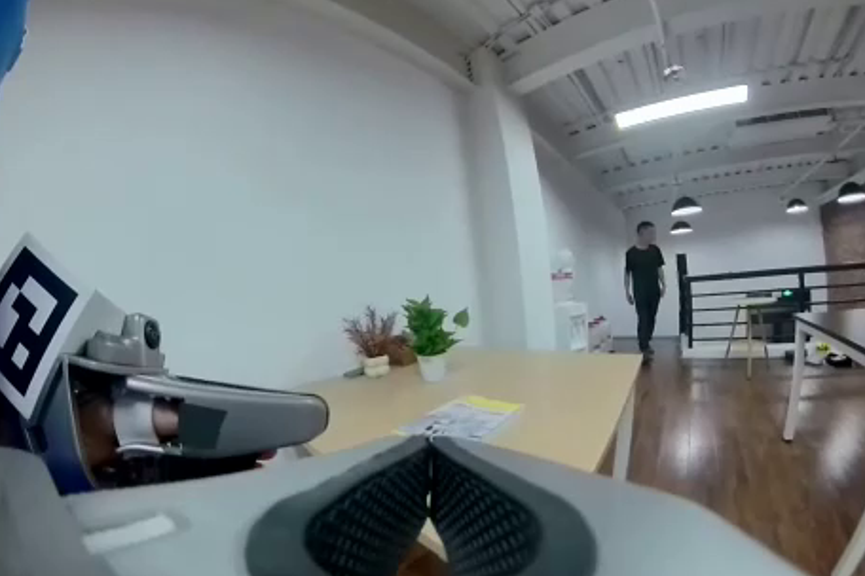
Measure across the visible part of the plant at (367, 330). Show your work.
Actual size: about 19.1 cm
Edges: (344, 324), (391, 338)
Size in pixels = sqrt((391 - 344)^2 + (338 - 324)^2) = 49 px
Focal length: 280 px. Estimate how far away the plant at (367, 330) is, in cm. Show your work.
Depth = focal length * actual size / size in pixels = 280 * 19.1 / 49 = 109.1 cm
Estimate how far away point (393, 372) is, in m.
1.114
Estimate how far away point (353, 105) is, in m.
1.263
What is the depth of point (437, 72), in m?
1.702
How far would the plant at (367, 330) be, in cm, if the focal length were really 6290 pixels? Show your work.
Depth = focal length * actual size / size in pixels = 6290 * 19.1 / 49 = 2451.8 cm
